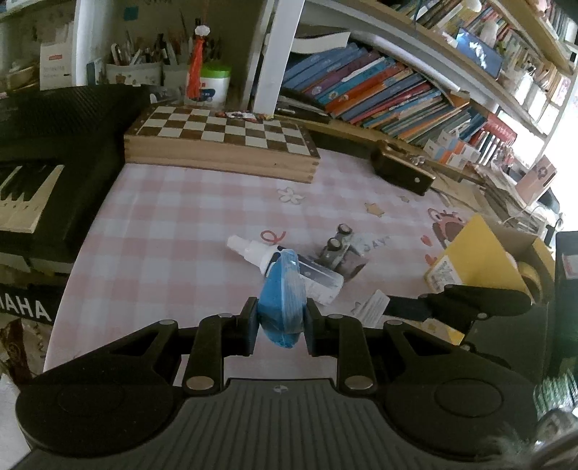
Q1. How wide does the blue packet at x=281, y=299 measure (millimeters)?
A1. 25

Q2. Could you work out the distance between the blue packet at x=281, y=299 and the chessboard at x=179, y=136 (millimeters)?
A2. 297

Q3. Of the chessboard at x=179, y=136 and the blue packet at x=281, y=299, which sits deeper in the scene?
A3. chessboard

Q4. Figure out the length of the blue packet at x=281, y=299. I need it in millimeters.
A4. 52

